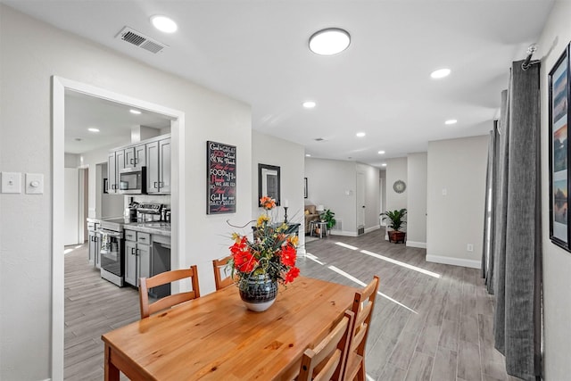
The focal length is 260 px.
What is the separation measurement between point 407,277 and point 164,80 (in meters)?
4.42

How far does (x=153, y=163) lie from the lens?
3.94m

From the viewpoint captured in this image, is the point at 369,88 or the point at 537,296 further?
the point at 369,88

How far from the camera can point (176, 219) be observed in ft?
8.16

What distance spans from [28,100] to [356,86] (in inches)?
105

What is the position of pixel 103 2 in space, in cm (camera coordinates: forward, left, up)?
(154, 110, 113)

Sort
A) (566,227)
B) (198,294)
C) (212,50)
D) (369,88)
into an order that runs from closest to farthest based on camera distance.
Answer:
(566,227), (198,294), (212,50), (369,88)

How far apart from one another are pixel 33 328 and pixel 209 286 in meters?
1.39

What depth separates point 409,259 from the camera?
544cm

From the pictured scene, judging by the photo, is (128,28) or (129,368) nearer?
(129,368)

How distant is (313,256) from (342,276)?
1406 millimetres

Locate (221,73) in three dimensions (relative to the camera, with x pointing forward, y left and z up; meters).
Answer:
(2.43, 0.60, 1.11)

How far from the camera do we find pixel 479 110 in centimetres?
338

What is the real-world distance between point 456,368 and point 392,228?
5828 millimetres

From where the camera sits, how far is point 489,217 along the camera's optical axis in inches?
141

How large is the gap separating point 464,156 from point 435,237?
167 centimetres

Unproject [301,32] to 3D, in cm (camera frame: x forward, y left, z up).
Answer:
(180, -11, 111)

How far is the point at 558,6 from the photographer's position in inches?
57.1

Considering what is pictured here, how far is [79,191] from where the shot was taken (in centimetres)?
697

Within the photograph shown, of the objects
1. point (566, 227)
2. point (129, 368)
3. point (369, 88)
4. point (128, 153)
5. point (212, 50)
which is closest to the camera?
point (129, 368)

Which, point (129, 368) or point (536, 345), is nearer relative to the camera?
point (129, 368)

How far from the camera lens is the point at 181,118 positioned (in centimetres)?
250

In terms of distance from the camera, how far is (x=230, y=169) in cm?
296
